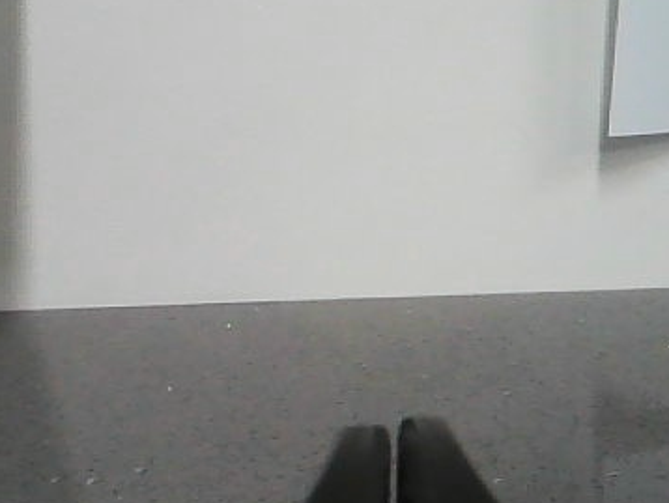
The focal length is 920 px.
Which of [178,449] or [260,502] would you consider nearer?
[260,502]

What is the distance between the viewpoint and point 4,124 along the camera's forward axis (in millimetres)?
666

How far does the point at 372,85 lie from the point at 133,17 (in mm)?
171

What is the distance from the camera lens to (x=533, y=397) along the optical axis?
49.1 centimetres

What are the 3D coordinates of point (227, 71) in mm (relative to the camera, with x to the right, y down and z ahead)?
(-76, -128, 664)

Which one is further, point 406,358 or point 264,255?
point 264,255

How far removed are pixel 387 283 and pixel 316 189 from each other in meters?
0.09

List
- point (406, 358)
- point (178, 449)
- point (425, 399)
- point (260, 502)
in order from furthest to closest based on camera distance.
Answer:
point (406, 358), point (425, 399), point (178, 449), point (260, 502)

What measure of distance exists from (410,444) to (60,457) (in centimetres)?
38.3

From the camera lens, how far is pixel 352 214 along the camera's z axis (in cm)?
68.7

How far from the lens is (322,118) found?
0.67 metres

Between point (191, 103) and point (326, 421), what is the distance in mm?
289

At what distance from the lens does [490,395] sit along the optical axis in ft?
1.62

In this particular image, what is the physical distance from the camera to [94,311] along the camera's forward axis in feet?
2.25

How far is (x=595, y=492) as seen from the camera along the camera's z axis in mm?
391

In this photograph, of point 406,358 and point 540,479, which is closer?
point 540,479

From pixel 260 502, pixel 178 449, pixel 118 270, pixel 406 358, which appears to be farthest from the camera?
pixel 118 270

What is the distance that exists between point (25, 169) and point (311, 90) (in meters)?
0.21

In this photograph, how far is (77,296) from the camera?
697 millimetres

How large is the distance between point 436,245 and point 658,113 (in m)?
0.18

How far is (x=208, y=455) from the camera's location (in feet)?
1.47

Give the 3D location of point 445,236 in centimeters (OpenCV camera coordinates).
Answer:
(8.3, -1.1, 68.7)

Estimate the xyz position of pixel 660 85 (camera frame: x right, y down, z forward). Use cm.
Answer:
(22.8, -11.6, 63.7)
